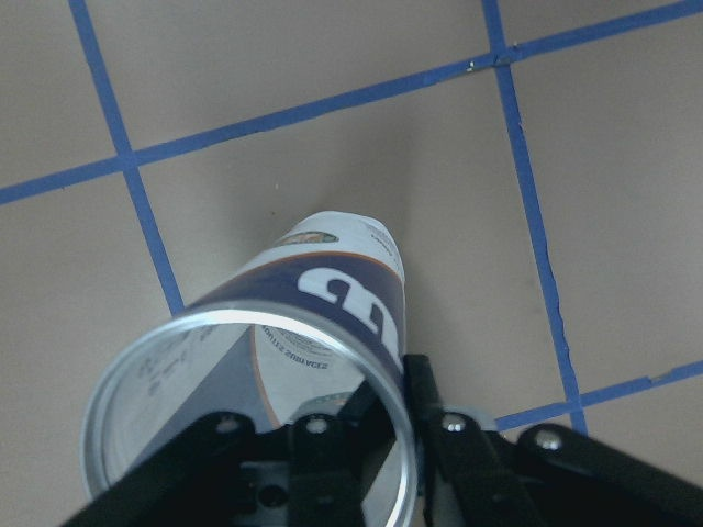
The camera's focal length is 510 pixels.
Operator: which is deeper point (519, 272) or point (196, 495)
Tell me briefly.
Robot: Comparing how far point (519, 272) and point (196, 495) are from the camera, the farther is point (519, 272).
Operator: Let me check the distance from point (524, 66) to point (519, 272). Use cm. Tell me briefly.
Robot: The direct distance between point (524, 66) and point (519, 272) works out to 13.2 centimetres.
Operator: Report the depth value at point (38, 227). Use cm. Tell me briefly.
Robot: Point (38, 227) appears at a camera distance of 32.5 centimetres.
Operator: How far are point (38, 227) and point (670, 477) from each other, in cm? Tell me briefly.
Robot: From point (38, 227) to point (670, 477) it is 35.4 centimetres.
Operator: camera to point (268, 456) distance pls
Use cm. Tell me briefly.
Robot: The range from the camera to point (268, 456) is 10.3 centimetres.
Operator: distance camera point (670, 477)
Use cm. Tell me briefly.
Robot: In camera coordinates, point (670, 477) has a depth of 9.4 centimetres.
